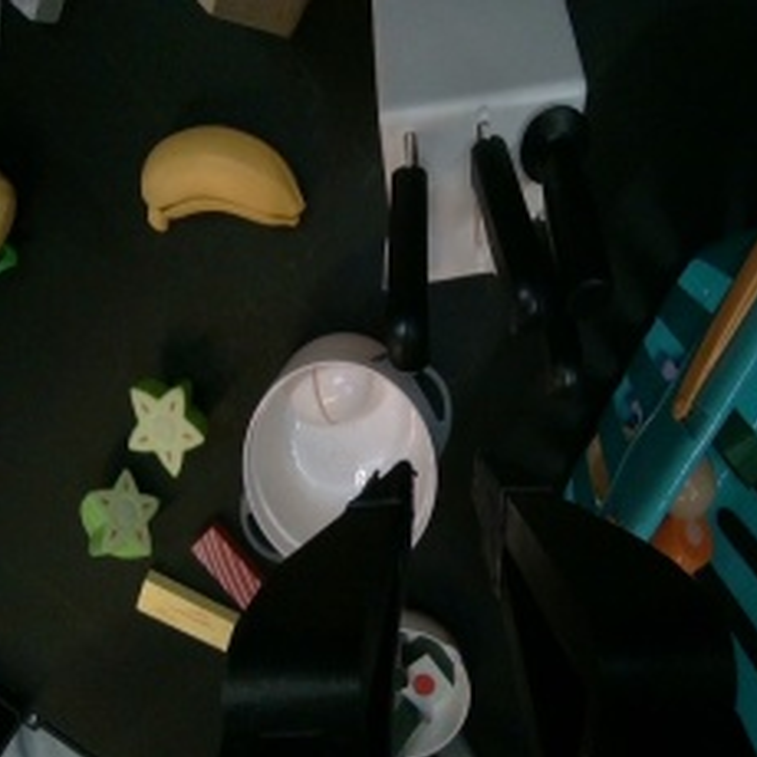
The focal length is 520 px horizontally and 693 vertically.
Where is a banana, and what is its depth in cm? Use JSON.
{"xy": [202, 169], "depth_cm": 27.2}
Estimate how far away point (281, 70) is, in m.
0.283
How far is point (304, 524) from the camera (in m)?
0.343
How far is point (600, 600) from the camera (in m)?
0.078
